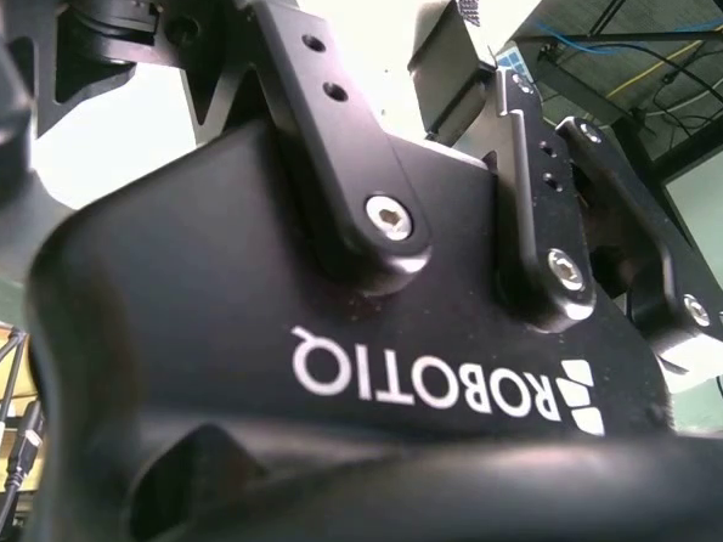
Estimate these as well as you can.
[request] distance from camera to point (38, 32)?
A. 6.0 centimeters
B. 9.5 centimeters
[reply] B
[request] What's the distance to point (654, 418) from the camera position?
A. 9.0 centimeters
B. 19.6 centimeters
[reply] A
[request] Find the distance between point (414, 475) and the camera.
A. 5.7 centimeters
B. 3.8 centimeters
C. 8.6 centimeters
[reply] A
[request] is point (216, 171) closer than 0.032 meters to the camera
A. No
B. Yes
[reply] A
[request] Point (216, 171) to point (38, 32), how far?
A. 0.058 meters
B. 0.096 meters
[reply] A
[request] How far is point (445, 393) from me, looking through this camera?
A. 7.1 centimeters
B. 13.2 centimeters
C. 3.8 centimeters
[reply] A
